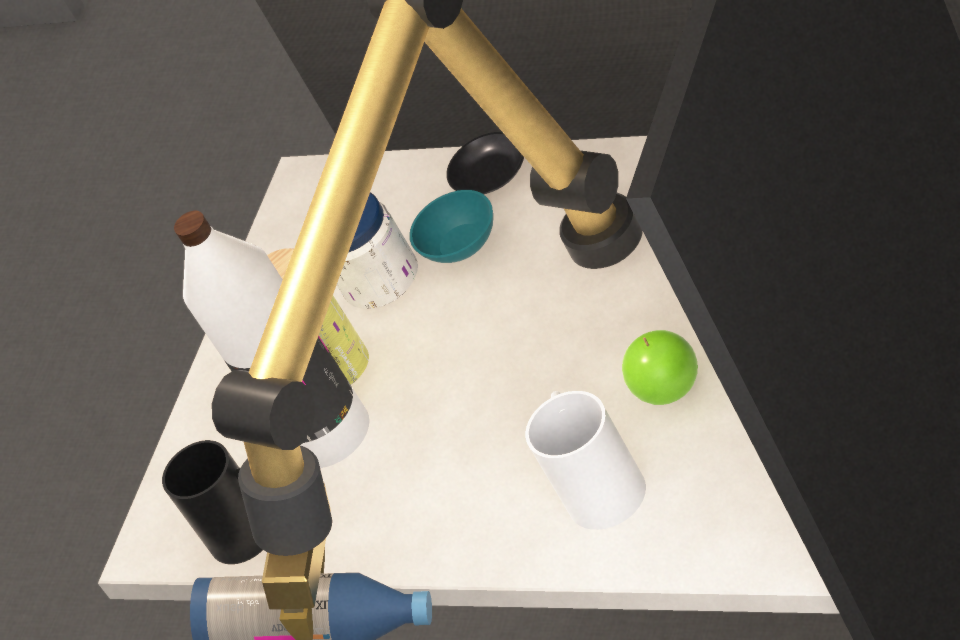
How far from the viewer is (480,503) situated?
9.456ft

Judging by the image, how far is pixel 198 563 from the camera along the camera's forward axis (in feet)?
9.755

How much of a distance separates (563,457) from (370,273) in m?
0.422

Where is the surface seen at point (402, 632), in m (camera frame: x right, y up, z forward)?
(-0.100, -0.402, 3.984)

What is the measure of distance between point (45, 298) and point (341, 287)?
169.1cm

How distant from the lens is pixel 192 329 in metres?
4.532

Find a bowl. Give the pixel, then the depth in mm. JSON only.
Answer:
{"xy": [452, 226], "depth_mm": 3143}

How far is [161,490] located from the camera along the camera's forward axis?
10.040 ft

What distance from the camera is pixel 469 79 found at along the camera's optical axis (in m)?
2.815

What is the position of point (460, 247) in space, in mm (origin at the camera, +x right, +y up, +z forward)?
(-20, 73, 3119)

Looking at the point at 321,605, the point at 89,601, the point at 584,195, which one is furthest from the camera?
the point at 89,601

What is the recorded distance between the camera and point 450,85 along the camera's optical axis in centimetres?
333.2

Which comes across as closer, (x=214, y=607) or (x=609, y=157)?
(x=214, y=607)

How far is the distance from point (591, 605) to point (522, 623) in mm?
1144

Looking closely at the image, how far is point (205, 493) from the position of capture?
2881 mm

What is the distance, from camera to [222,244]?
282.7 centimetres

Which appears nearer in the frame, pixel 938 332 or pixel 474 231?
pixel 938 332

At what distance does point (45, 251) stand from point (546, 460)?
2.182 meters
